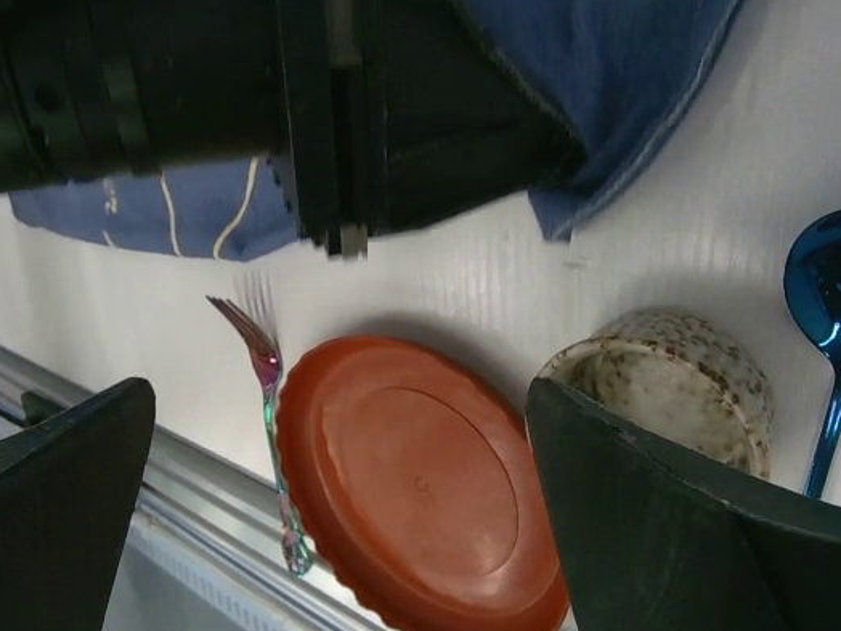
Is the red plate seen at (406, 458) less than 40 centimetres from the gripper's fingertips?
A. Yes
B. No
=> A
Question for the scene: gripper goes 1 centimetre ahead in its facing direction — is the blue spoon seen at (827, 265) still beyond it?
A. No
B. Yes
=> B
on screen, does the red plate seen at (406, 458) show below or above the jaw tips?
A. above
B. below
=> B
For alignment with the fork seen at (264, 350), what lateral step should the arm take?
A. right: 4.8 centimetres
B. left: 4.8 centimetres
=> B
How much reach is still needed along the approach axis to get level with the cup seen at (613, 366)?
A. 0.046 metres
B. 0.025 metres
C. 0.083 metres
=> A
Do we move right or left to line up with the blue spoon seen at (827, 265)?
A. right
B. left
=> A
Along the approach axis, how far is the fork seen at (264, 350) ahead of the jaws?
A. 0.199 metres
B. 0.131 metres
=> B
